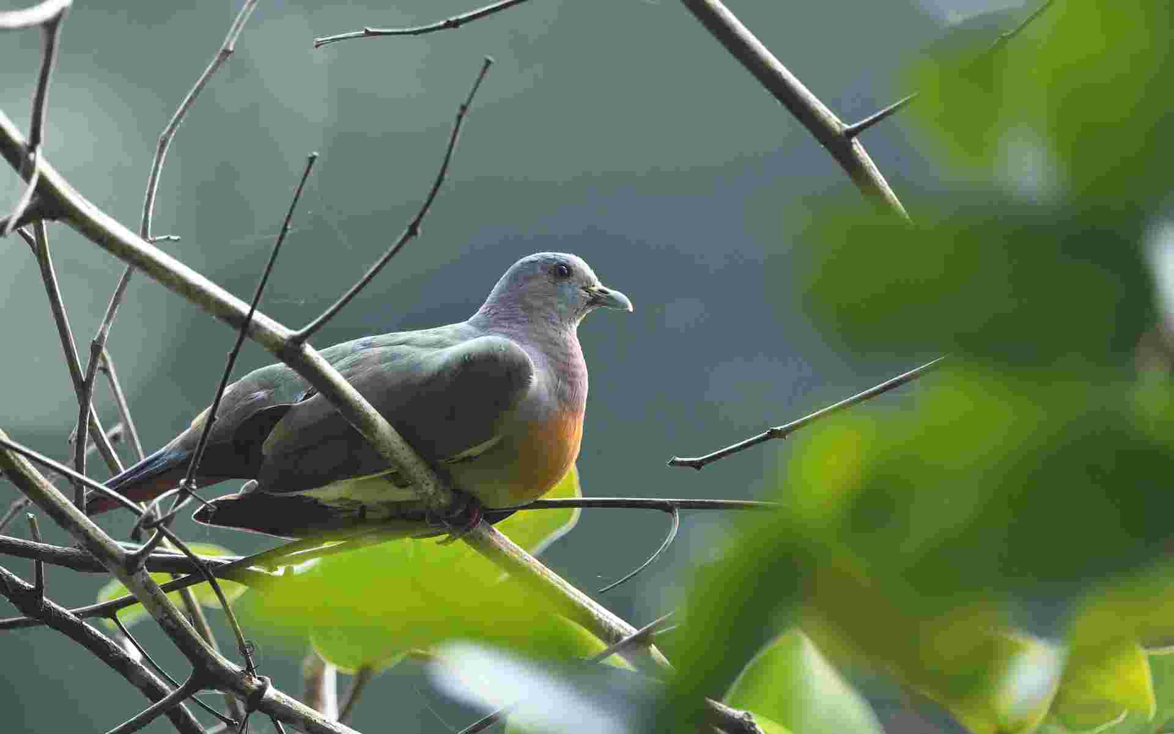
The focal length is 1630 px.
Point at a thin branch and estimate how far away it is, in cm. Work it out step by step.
Location: (247, 321)
Edge pixels: (176, 501), (313, 153)
Size in the image = sqrt((313 - 176)**2 + (501 - 153)**2) = 374 px
Physical size ~ 14.9 cm
Depth = focal length * physical size / size in the image = 1630 * 14.9 / 374 = 64.9 cm
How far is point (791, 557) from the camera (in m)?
0.35
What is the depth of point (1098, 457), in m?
0.34
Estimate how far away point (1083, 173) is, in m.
0.35
